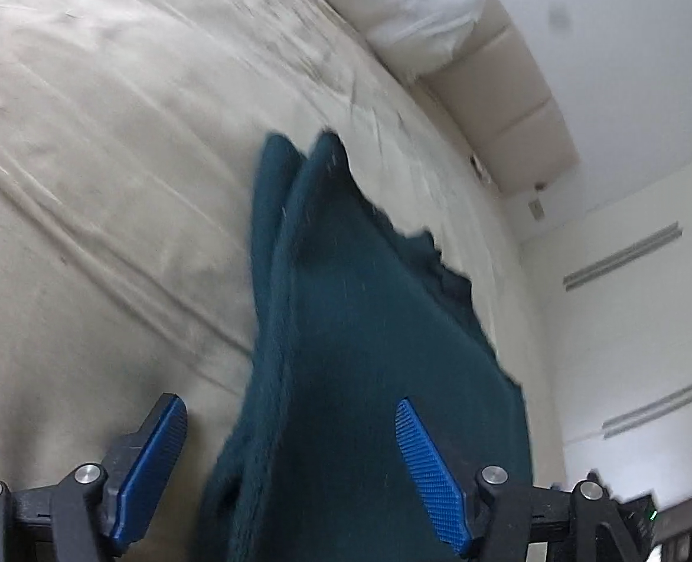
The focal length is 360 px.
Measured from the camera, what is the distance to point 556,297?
2109 mm

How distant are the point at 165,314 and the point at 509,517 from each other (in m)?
0.117

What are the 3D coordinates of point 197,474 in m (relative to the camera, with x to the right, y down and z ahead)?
(-0.046, 0.063, 0.098)

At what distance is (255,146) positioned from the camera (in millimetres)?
197

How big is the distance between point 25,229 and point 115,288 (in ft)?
0.121

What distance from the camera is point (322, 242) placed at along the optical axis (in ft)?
0.635

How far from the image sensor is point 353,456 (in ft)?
0.496

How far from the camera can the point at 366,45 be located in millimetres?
838

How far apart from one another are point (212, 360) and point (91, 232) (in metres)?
0.062

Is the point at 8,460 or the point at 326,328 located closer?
the point at 8,460

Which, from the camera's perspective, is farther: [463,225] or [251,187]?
[463,225]

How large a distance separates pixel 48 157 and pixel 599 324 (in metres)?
2.403

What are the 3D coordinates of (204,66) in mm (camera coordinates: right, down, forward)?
(-81, -134, 184)

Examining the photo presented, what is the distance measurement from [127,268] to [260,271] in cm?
6.1

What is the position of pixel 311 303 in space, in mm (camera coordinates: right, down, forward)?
(-16, 10, 165)

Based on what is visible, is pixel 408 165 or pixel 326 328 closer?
pixel 326 328

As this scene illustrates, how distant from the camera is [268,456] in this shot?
0.378 ft

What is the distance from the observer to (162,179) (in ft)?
0.431

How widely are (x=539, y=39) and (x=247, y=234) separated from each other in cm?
208.6

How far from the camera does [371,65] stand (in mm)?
694

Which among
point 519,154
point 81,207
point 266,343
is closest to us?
point 81,207

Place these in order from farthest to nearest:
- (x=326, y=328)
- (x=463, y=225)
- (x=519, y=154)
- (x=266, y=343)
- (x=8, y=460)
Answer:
(x=519, y=154) → (x=463, y=225) → (x=326, y=328) → (x=266, y=343) → (x=8, y=460)

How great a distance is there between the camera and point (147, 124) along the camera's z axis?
134 millimetres
